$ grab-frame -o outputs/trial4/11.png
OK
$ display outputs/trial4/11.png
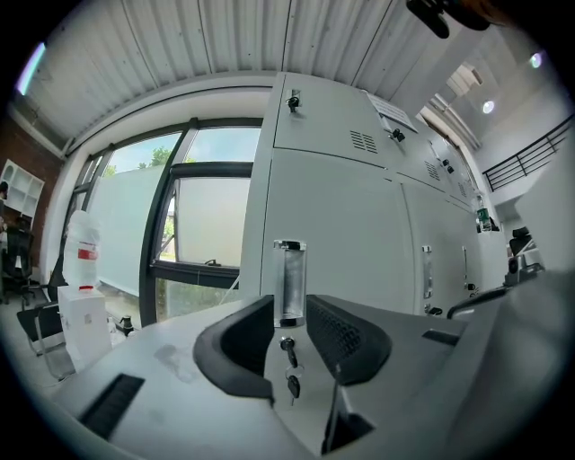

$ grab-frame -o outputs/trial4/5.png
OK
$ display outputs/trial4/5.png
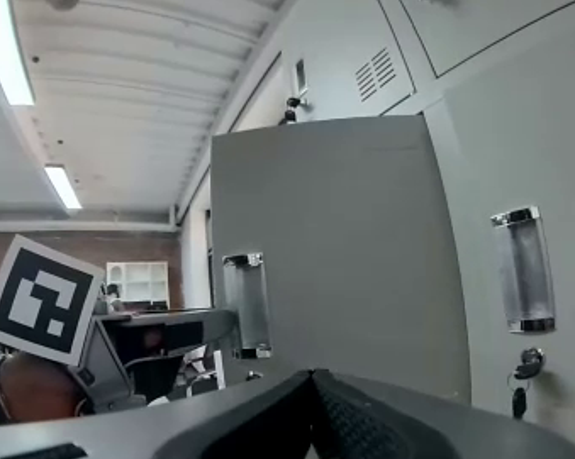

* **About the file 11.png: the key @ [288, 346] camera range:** 133mm
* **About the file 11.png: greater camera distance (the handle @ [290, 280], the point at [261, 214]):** The point at [261, 214]
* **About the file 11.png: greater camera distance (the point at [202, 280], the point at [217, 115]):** The point at [217, 115]
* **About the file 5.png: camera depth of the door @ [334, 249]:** 233mm
